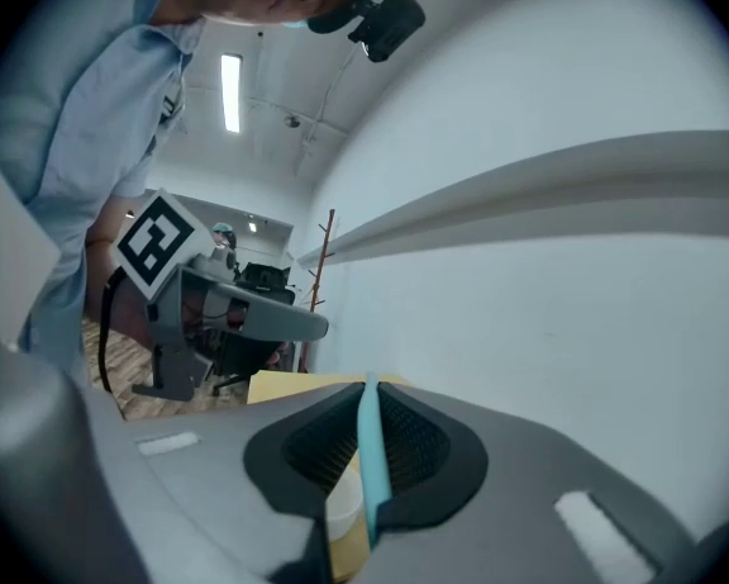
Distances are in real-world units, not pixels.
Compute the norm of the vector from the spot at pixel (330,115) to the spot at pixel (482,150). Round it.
About 2.5 m apart.

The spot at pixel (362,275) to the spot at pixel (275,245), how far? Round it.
About 3.9 m.

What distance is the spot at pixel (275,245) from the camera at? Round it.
4.4 m, roughly.

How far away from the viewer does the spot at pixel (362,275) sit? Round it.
It's roughly 1.3 m from the lens.

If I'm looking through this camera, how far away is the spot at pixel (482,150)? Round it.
Maybe 0.4 m.

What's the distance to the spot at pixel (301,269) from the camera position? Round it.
Looks like 3.0 m.

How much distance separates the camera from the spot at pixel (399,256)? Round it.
1.0 m or so.

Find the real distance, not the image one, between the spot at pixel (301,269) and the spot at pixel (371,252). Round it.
I get 2.1 m.

